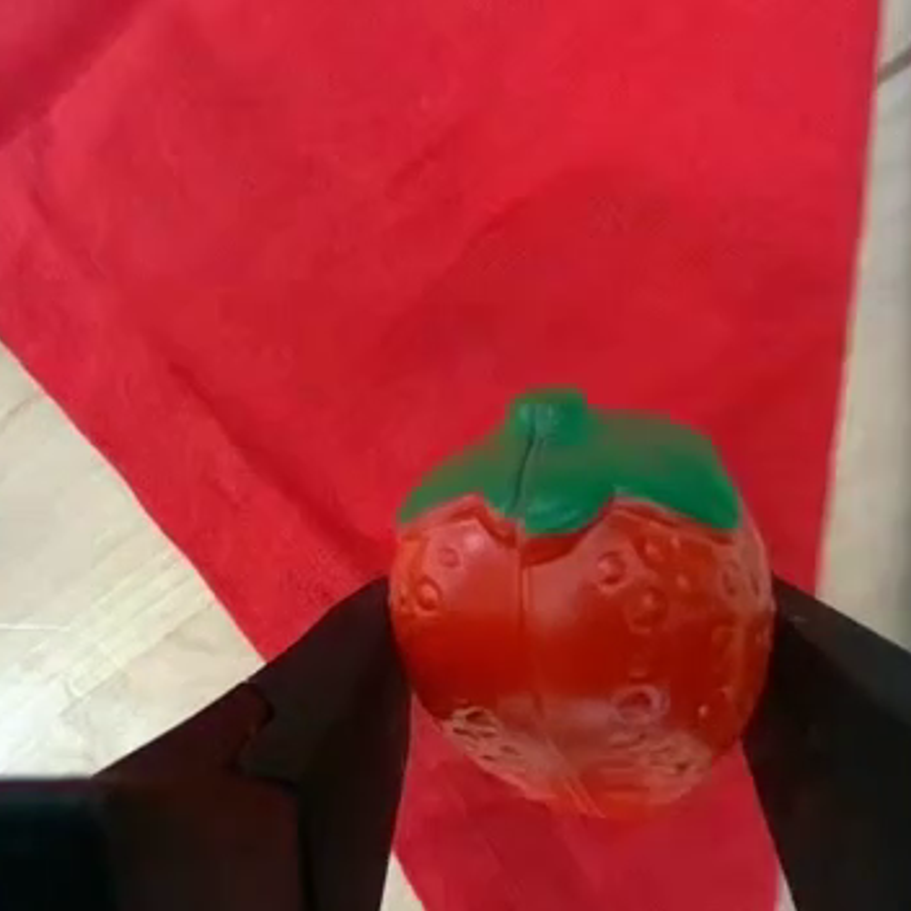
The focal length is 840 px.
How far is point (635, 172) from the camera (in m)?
0.118
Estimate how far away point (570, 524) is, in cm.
7.7
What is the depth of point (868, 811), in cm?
6.2
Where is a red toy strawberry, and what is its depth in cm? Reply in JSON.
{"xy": [581, 635], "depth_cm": 7.5}
